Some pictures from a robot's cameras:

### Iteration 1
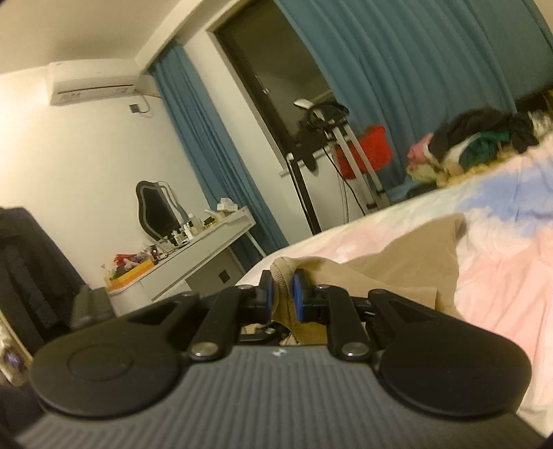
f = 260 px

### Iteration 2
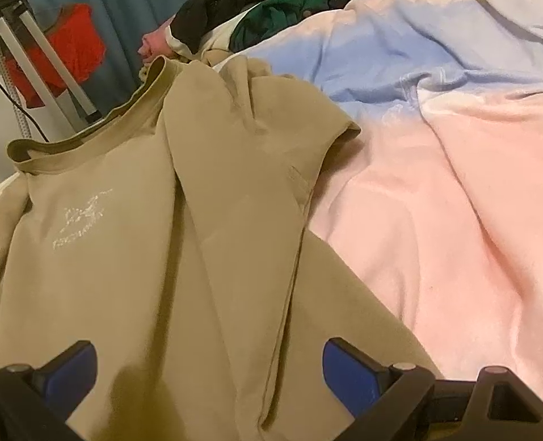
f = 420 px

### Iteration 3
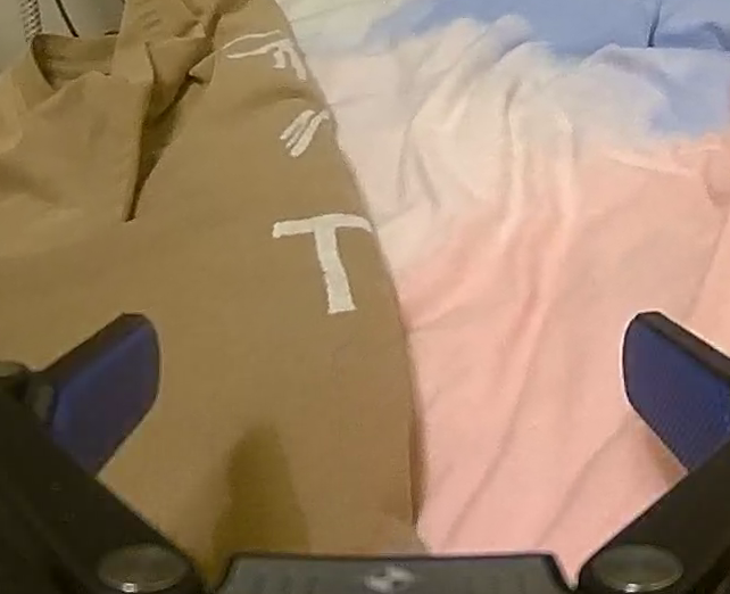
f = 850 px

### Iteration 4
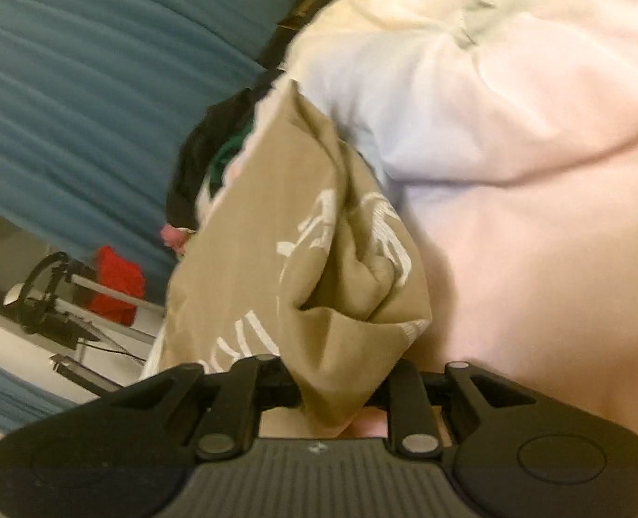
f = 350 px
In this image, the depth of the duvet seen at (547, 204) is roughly 0.10 meters.
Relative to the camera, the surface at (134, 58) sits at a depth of 1.14 meters.
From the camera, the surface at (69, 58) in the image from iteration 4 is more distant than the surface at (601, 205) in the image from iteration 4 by 0.94 meters.
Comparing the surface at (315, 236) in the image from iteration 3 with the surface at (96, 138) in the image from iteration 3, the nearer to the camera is the surface at (315, 236) in the image from iteration 3.
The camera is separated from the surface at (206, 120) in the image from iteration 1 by 1.98 meters.
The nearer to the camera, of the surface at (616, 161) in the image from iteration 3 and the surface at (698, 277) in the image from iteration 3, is the surface at (698, 277) in the image from iteration 3.
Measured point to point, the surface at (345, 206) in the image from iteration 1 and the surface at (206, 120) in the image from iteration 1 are 1.32 meters apart.
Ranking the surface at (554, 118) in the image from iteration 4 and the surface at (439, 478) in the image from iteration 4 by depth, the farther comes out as the surface at (554, 118) in the image from iteration 4.
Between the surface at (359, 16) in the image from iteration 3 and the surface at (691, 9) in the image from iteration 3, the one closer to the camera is the surface at (691, 9) in the image from iteration 3.
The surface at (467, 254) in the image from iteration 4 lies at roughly 0.12 meters from the camera.
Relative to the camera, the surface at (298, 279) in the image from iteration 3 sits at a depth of 0.27 meters.
